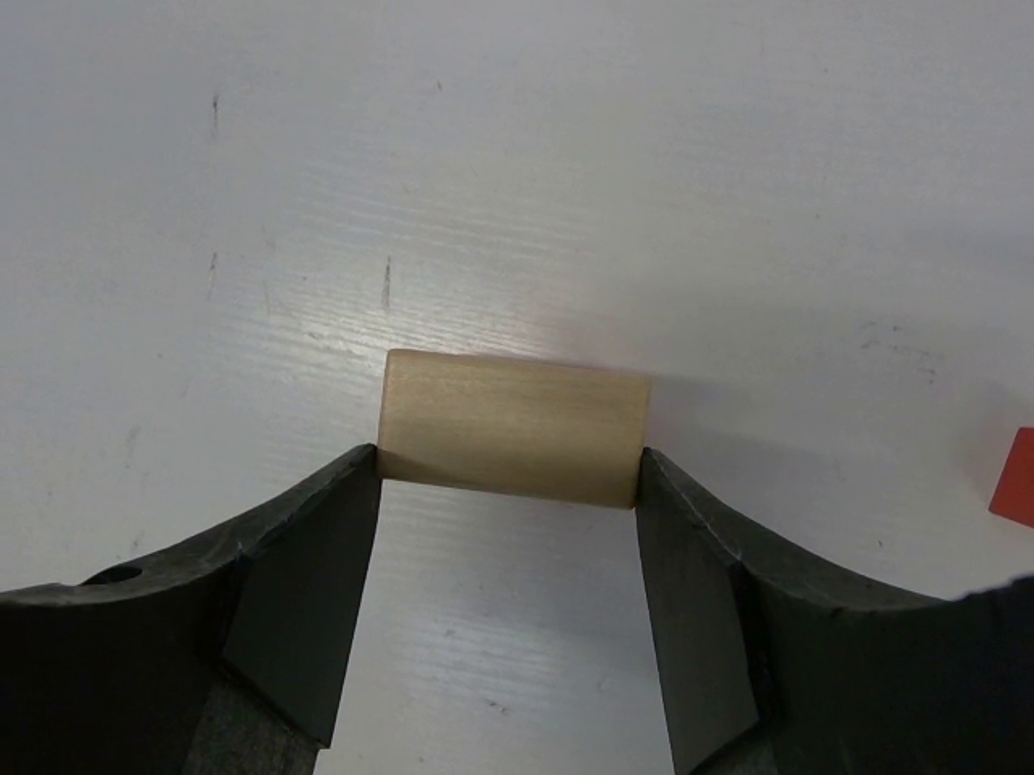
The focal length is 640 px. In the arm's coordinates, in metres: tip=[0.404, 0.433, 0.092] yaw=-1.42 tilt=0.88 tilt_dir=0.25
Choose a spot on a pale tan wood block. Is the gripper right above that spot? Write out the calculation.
Pale tan wood block: pixel (514, 428)
Where the gripper would land: (506, 464)
Error right in the picture ≈ 0.003 m
Error up in the picture ≈ 0.010 m
Picture right, in the arm's axes = (cos(yaw), sin(yaw)) = (cos(-1.42), sin(-1.42)) = (0.150, -0.989)
Picture up, in the arm's axes = (-sin(yaw), cos(yaw)) = (0.989, 0.150)
Move = error right × picture right + error up × picture up = 0.003 × (0.150, -0.989) + 0.010 × (0.989, 0.150) = (0.010, -0.001) m
New position = tip + move = (0.404, 0.433) + (0.010, -0.001) = (0.414, 0.432) m
Distance to move = √(0.010² + (-0.001)²) = 0.010 m
Lined up (within 0.02 m)? 0.010 < 0.02, so yes
